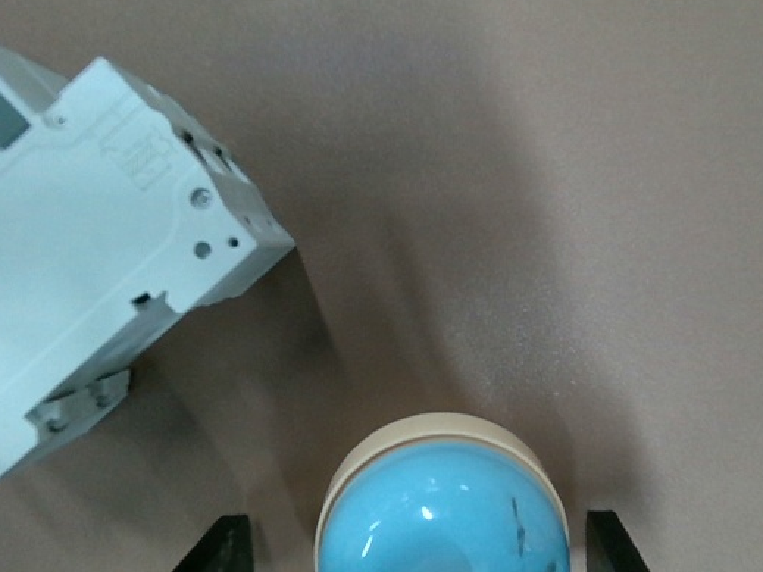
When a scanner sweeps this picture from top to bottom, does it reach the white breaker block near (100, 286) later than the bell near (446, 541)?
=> no
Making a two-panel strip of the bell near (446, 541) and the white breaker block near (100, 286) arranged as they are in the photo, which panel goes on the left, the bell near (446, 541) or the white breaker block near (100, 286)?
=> the white breaker block
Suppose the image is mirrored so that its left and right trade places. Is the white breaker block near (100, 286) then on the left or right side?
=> right
